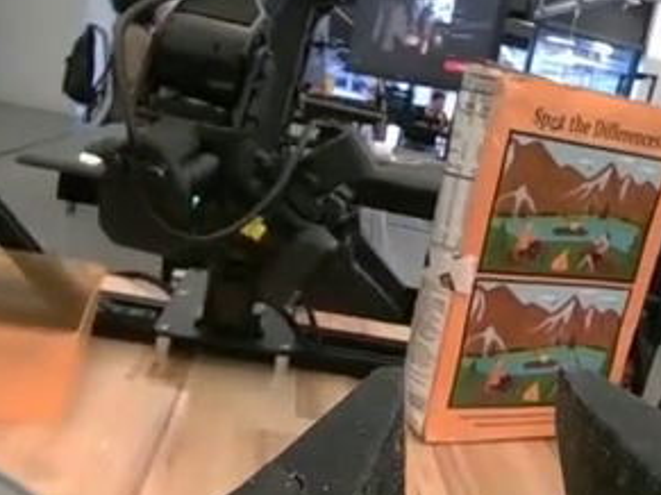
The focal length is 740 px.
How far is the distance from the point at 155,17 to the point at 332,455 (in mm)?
485

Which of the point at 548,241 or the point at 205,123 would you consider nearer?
the point at 205,123

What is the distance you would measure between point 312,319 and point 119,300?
0.19m

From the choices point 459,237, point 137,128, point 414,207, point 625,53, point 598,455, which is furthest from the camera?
point 625,53

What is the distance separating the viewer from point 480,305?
59.0 centimetres

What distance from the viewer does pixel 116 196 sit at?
0.47m

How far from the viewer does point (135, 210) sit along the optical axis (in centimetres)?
46.9

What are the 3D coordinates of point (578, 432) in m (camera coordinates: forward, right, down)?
(0.091, 0.032, 0.024)

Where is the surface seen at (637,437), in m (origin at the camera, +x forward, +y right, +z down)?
(0.077, 0.033, 0.021)

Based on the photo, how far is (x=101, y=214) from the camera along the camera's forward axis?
475mm

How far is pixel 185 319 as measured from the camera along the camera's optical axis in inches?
28.14

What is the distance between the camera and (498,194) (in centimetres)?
57.3

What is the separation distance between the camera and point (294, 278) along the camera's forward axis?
1.596 ft

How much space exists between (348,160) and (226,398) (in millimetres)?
225

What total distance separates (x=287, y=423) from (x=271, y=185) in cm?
19.3

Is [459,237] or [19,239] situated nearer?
[459,237]

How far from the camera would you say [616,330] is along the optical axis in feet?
2.06

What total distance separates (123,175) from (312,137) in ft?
0.48

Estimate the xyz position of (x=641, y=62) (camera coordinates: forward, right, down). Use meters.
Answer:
(5.288, 2.313, -1.377)

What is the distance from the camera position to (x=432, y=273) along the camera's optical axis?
0.60 metres

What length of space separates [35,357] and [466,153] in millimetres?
341

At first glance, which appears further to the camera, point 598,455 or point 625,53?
point 625,53

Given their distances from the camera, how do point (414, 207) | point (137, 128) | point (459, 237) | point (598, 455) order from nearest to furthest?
point (598, 455) → point (137, 128) → point (459, 237) → point (414, 207)
